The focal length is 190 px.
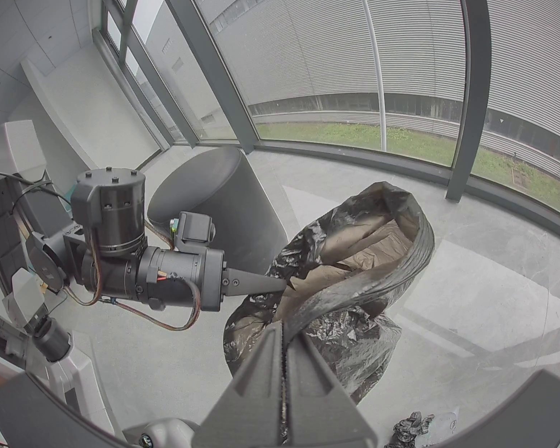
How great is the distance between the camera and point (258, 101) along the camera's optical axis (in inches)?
47.40

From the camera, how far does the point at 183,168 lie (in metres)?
0.532

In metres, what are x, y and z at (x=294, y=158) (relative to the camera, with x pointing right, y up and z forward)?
(0.101, 0.451, 1.249)

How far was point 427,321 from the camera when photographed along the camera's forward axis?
1.367 feet

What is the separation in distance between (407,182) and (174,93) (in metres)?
2.620

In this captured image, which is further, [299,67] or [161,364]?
[299,67]

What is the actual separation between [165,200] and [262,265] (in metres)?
0.342

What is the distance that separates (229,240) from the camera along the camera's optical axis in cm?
46.7

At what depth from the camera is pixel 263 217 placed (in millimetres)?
536

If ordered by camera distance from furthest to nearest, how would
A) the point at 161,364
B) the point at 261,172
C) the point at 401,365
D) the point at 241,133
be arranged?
the point at 241,133, the point at 261,172, the point at 161,364, the point at 401,365

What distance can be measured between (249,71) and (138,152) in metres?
3.325

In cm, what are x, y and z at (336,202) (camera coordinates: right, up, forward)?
(26.3, 10.2, 85.2)

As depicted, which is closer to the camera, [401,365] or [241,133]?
[401,365]

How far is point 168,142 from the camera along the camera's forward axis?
3126 millimetres

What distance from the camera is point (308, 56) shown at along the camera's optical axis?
0.724 meters

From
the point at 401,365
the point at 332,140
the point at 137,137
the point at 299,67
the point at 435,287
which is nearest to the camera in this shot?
the point at 401,365

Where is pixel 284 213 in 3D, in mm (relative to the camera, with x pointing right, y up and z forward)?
(24, 50, 920)

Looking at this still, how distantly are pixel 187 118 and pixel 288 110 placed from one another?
71.72 inches

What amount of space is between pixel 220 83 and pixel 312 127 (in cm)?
76.8

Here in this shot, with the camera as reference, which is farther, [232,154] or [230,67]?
[230,67]

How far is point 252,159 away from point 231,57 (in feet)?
2.582

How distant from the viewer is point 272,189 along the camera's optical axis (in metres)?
1.098

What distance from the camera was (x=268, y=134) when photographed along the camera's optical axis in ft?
4.718
